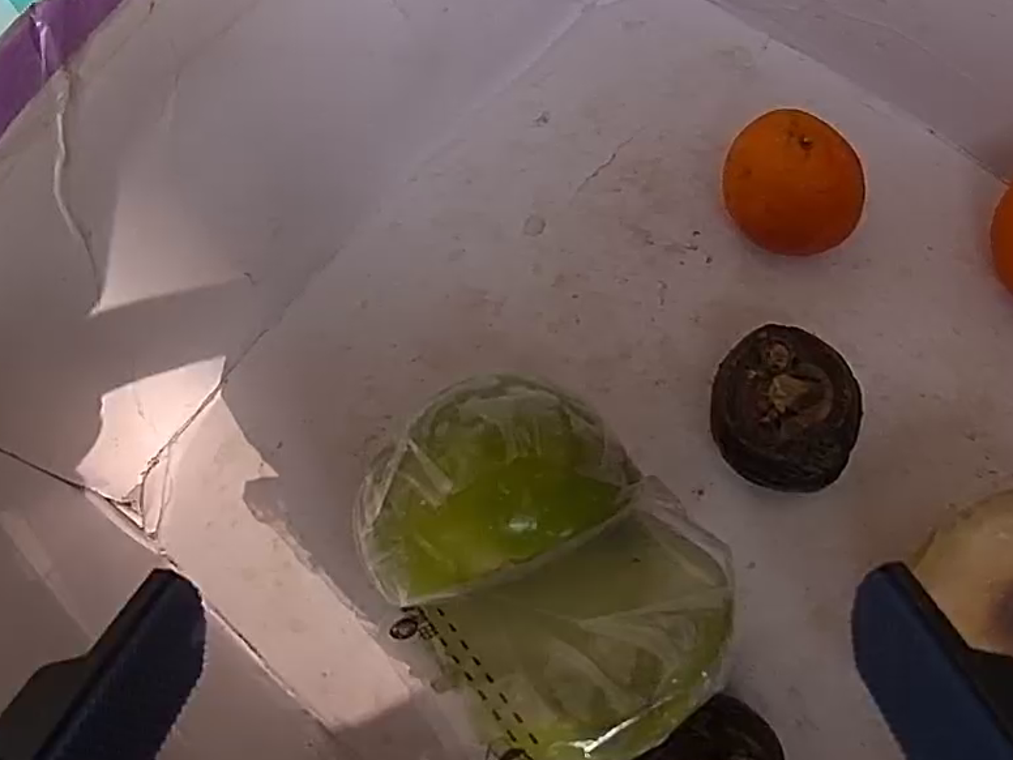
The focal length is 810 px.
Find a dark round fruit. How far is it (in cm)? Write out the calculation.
Position in the image: (783, 405)
Opposite edges: (766, 486), (805, 331)
Apparent size = √((805 − 766)² + (486 − 331)²) = 160 px
Actual size ≈ 3.7 cm
Depth = focal length × actual size ÷ apparent size = 810 × 3.7 ÷ 160 = 18.7 cm
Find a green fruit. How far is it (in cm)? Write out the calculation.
Position in the image: (508, 470)
Opposite edges: (359, 536), (602, 423)
Apparent size = √((602 − 359)² + (536 − 423)²) = 268 px
Actual size ≈ 5.1 cm
Depth = focal length × actual size ÷ apparent size = 810 × 5.1 ÷ 268 = 15.4 cm
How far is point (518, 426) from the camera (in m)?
0.148
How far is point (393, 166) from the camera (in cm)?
22.6
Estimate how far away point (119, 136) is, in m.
0.152
